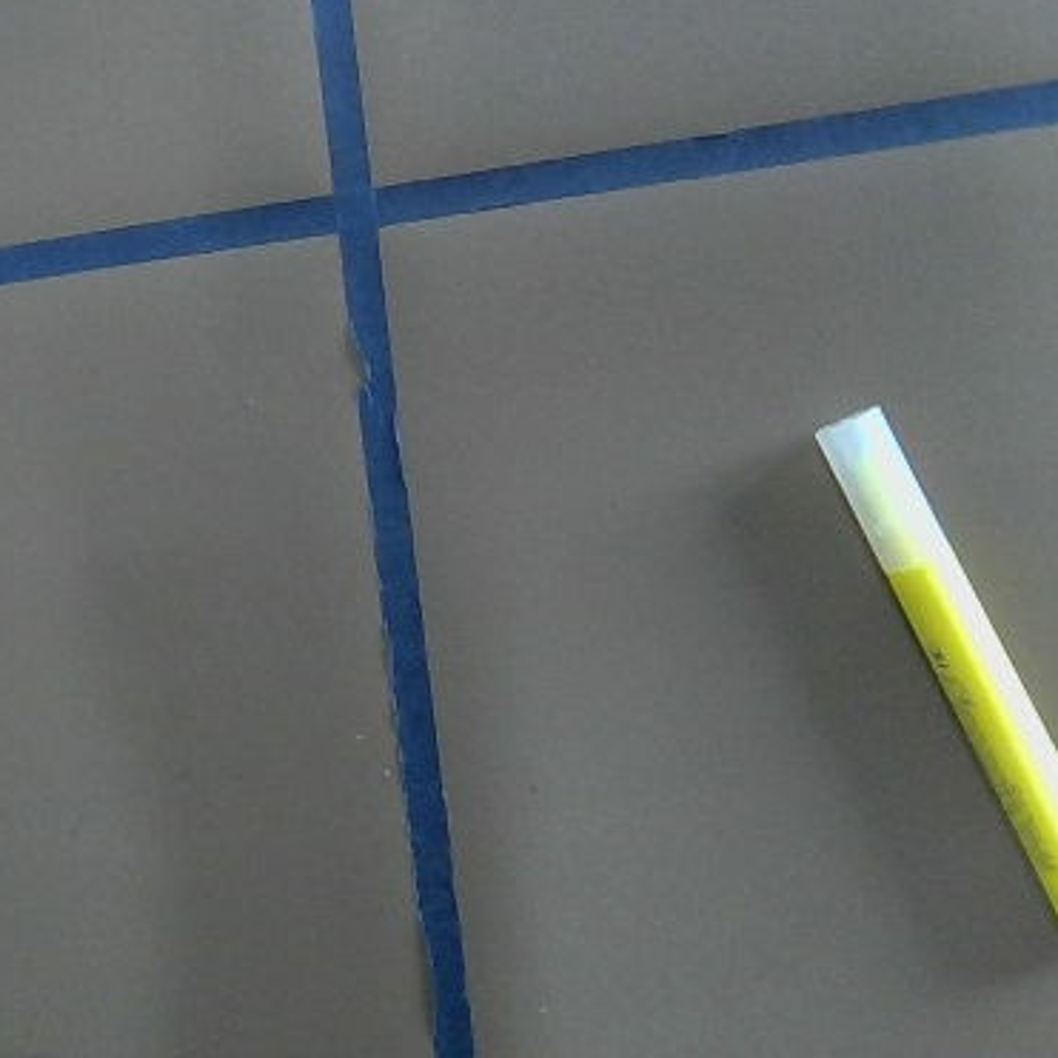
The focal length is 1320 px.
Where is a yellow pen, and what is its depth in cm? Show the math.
Position in the image: (982, 685)
Edge pixels: (952, 710), (1019, 676)
Span in the image = sqrt((1019 - 952)**2 + (710 - 676)**2) = 75 px
Physical span ~ 1.6 cm
Depth = focal length * physical span / span in the image = 1320 * 1.6 / 75 = 28.2 cm
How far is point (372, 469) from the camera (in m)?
0.334
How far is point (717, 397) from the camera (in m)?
0.318
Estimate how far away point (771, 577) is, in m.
0.314
